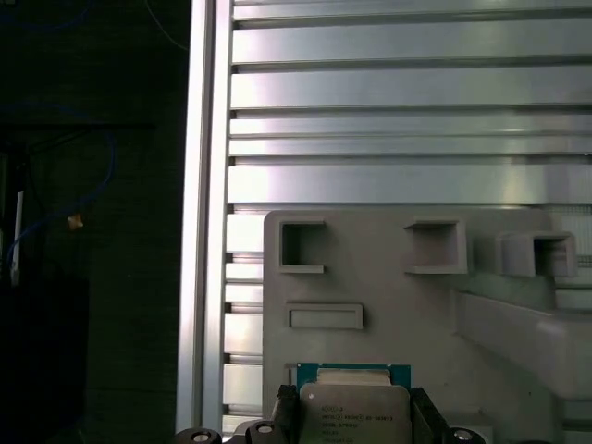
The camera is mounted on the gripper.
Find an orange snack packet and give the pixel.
I don't see the orange snack packet anywhere in the frame.
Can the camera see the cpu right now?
yep
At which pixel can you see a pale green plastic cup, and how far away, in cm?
No pale green plastic cup in view, so I can't say.
